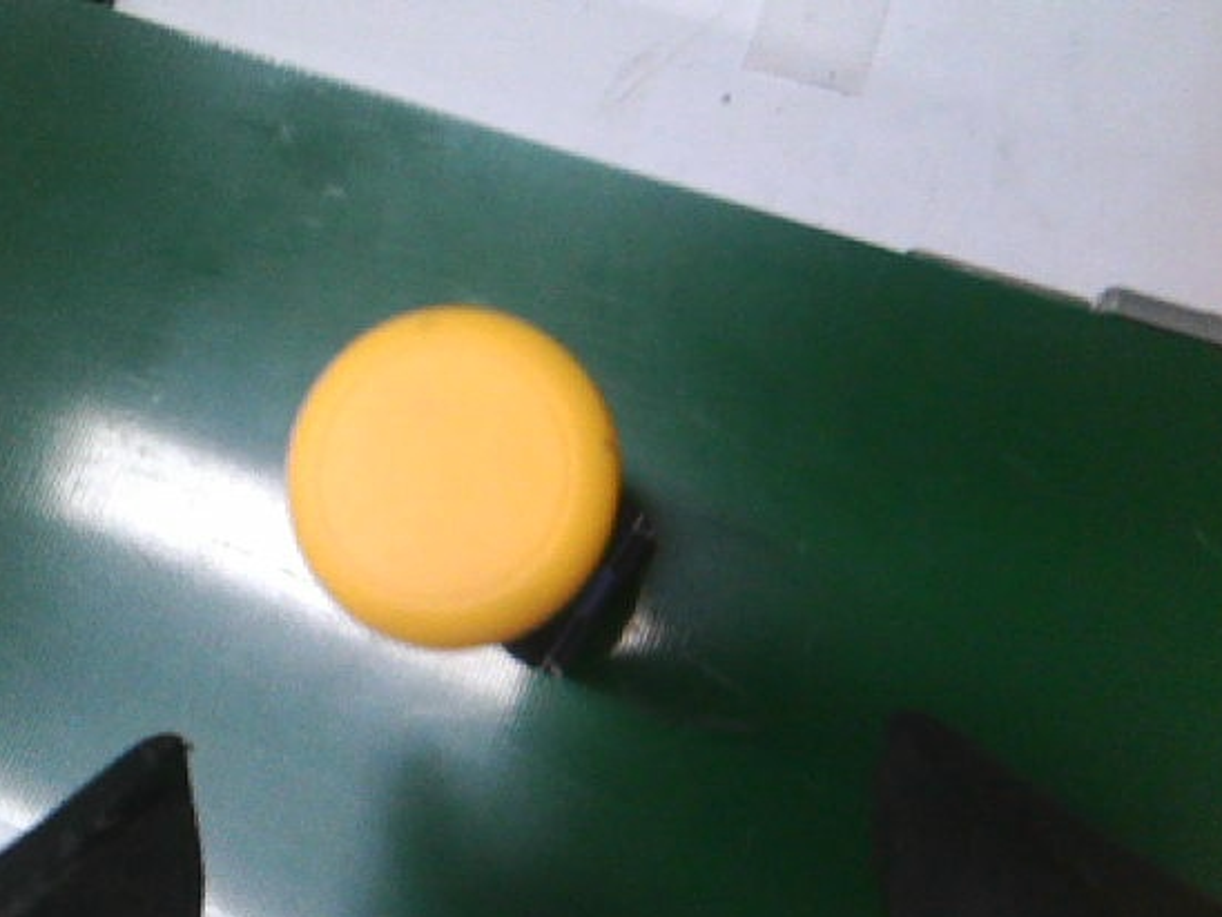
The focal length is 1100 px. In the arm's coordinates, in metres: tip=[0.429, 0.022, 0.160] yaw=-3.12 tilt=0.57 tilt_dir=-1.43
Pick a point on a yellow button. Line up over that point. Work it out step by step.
Yellow button: at (456, 469)
Where the gripper would land: (585, 784)
Offset right in the image ≈ -0.008 m
Offset up in the image ≈ 0.035 m
Image right, in the arm's axes = (cos(yaw), sin(yaw)) = (cos(-3.12), sin(-3.12)) = (-1.000, -0.022)
Image up, in the arm's axes = (-sin(yaw), cos(yaw)) = (0.022, -1.000)
Move = offset right · image right + offset up · image up = -0.008 · (-1.000, -0.022) + 0.035 · (0.022, -1.000) = (0.009, -0.035) m
New position = tip + move = (0.429, 0.022) + (0.009, -0.035) = (0.438, -0.013) m
Length of the move = √(0.009² + (-0.035)²) = 0.036 m
Lined up before moving (within 0.02 m)? 0.036 ≥ 0.02, so no
